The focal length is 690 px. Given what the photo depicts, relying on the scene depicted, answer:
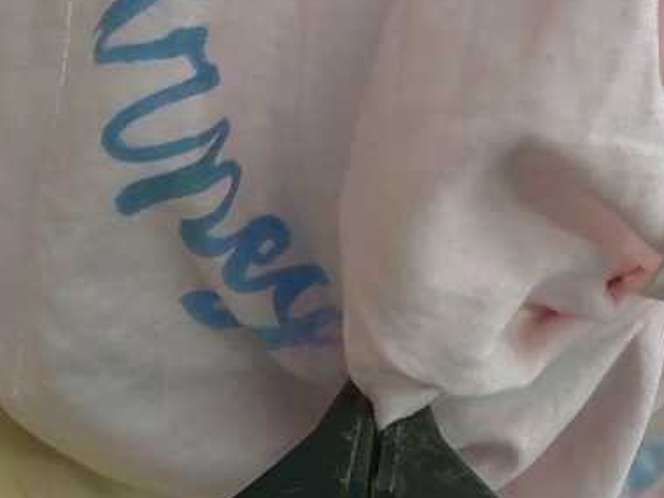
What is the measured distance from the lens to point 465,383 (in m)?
0.116

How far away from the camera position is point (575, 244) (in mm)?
118

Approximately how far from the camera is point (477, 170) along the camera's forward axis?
11.0cm

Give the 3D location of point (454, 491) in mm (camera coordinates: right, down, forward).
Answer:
(15, 30, 81)

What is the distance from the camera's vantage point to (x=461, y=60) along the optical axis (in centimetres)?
11.2

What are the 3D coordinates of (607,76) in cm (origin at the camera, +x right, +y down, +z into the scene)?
(4.3, -2.7, 10.5)

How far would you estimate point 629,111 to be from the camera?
0.105 metres

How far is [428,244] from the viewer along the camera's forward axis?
11.1 centimetres

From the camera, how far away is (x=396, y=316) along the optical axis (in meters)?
0.114

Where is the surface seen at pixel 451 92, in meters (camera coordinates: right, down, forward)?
(0.019, -0.025, 0.112)

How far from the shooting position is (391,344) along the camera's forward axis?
0.373 ft

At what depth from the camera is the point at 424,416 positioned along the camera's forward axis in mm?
115
